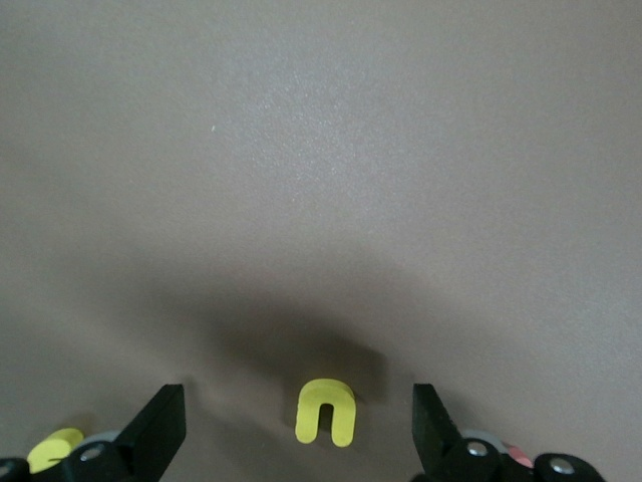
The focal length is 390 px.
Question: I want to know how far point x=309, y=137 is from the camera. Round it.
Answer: 15 centimeters.

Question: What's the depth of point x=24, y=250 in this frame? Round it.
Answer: 15 centimeters.

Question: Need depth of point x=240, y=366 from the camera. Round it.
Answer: 16 centimeters.

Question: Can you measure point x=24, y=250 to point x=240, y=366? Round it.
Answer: 10 centimeters.

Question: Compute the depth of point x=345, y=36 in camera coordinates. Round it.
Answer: 15 centimeters.

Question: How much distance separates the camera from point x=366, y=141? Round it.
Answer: 15 centimeters.

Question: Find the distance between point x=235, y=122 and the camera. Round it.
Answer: 15 centimeters.

